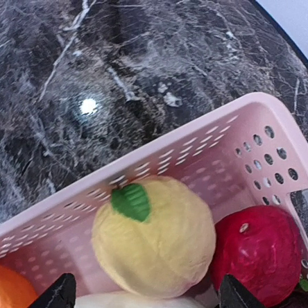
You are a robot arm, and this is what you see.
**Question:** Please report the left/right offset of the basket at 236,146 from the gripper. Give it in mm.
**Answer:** I'd say 68 mm to the right.

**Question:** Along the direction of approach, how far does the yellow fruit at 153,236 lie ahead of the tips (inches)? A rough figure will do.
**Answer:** It's 1 in.

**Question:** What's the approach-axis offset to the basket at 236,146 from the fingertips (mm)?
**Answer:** 101 mm.

